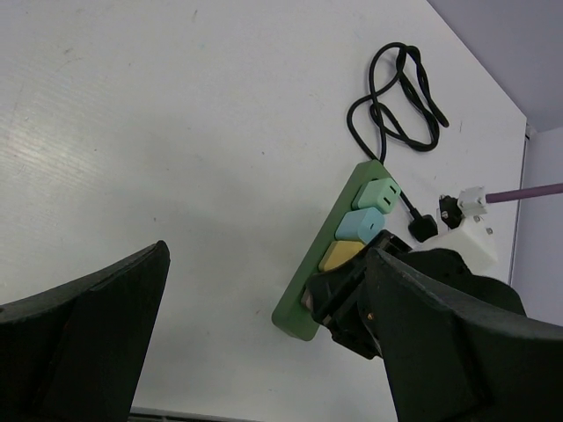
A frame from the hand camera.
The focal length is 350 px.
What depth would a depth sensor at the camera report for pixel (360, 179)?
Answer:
about 44.7 cm
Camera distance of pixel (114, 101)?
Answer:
about 31.5 cm
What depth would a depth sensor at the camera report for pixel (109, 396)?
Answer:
about 10.0 cm
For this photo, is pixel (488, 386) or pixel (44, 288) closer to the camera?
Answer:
pixel (488, 386)
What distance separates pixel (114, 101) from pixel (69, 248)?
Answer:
about 13.8 cm
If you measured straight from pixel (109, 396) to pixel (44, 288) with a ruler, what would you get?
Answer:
about 22.7 cm
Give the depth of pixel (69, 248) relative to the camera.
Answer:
about 28.9 cm
